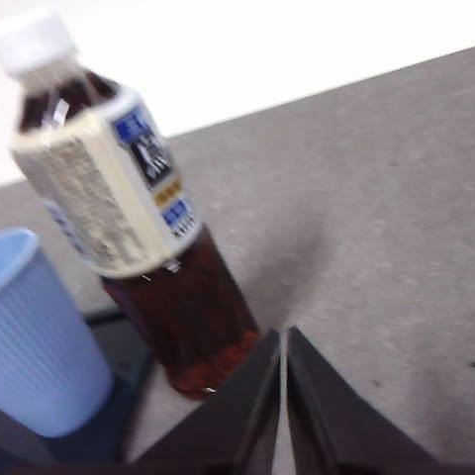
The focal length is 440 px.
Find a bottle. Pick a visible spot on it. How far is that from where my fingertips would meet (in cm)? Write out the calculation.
Where the fingertips would meet: at (284, 343), depth ≈ 12.3 cm
Bottle: at (87, 147), depth ≈ 17.8 cm
Forward = object depth − fingertip depth = 17.8 − 12.3 = 5.5 cm
Right of the fingertips ≈ -7.8 cm
Down from the fingertips ≈ -6.5 cm
Straight-line distance = √(forward² + right² + down²) = √(5.5² + (-7.8)² + (-6.5)²) = 11.5 cm
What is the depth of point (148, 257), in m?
0.204
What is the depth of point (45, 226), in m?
0.572
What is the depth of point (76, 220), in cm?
18.6
